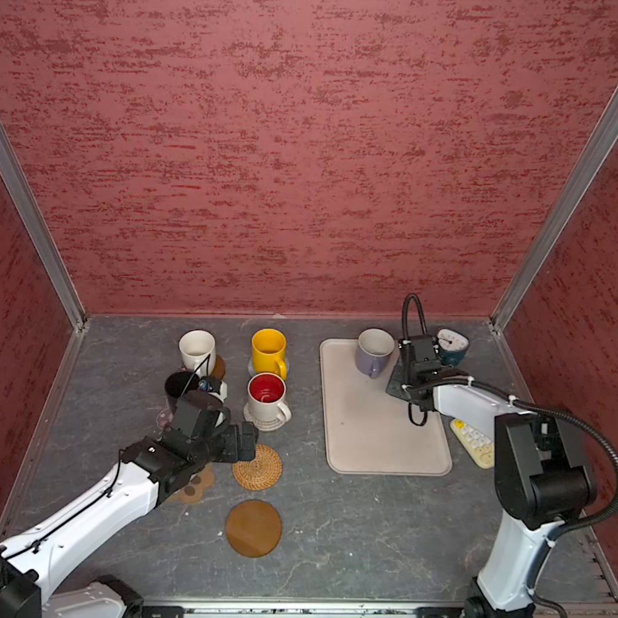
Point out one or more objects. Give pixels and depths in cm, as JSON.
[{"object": "black mug", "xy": [178, 382], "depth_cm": 97.8}, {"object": "multicolour woven round coaster", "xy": [275, 425], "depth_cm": 101.9}, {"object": "red interior mug", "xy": [266, 391], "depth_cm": 103.7}, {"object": "yellow mug", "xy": [269, 345], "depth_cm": 108.2}, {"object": "white mug with handle", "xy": [197, 347], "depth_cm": 107.0}, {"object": "brown wooden round coaster", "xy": [254, 528], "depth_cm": 87.4}]
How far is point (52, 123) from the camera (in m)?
0.868
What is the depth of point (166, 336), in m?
1.207
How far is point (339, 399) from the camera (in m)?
1.068
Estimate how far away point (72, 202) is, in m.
1.004
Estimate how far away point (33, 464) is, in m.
1.007
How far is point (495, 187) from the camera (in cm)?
96.4
